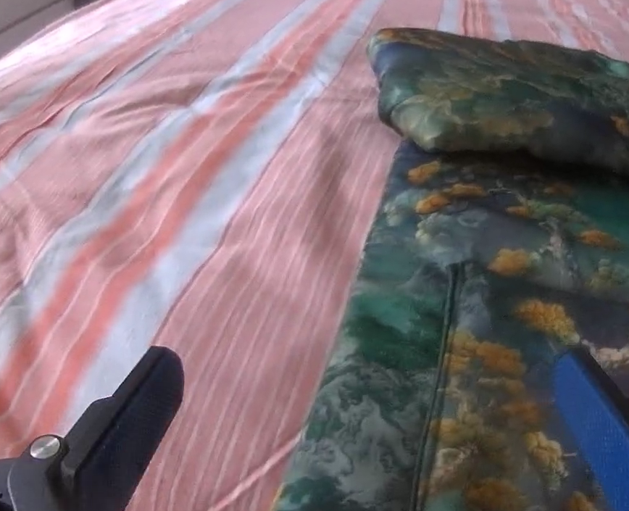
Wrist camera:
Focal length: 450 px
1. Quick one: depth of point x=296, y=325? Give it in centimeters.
23.1 cm
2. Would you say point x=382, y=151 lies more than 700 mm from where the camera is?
no
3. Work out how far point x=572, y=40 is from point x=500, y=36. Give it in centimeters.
15.2 cm
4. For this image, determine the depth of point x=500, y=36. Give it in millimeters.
547 mm
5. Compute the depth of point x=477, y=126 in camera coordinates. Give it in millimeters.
263 mm
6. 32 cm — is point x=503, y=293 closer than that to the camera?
yes
